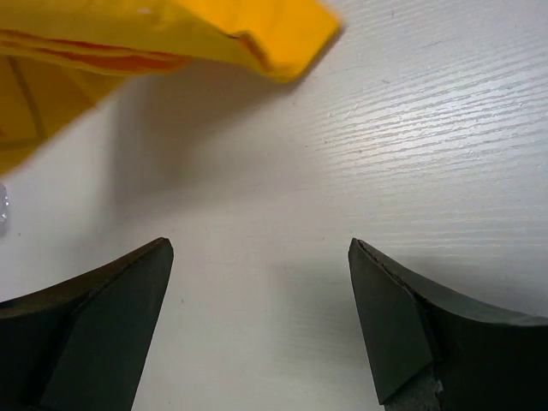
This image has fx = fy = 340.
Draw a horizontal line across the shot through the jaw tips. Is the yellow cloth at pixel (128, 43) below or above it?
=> above
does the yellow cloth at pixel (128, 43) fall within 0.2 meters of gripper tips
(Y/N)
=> Y
